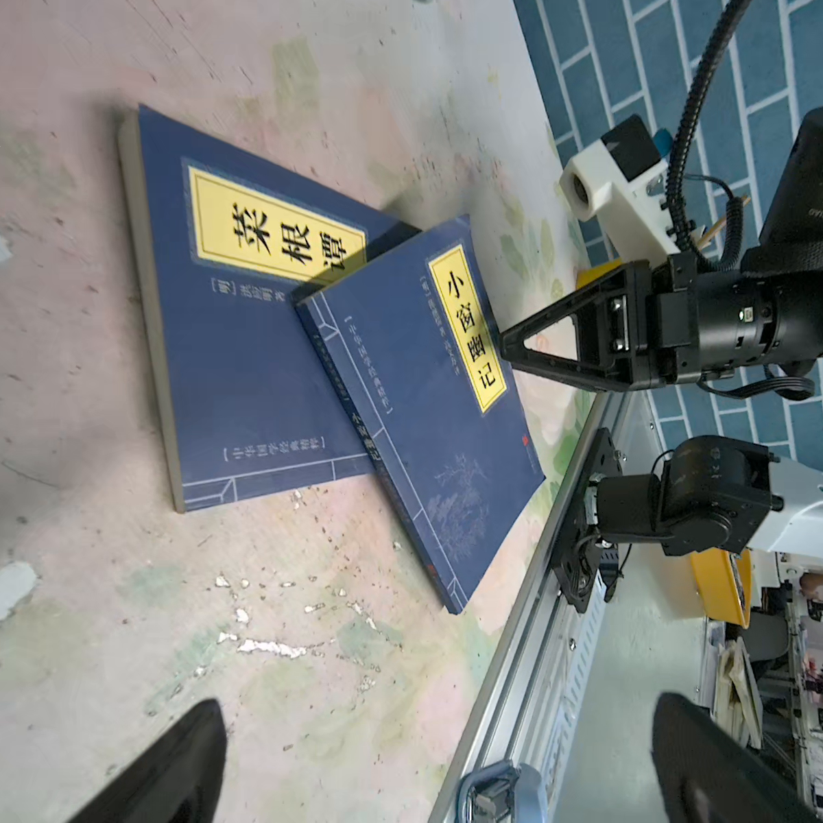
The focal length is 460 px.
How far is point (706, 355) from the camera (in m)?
0.248
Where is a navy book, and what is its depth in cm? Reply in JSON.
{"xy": [402, 327], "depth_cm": 25.1}
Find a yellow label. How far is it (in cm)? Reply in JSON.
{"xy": [452, 278], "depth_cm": 28.9}
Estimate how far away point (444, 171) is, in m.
0.337
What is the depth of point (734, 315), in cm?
24.4
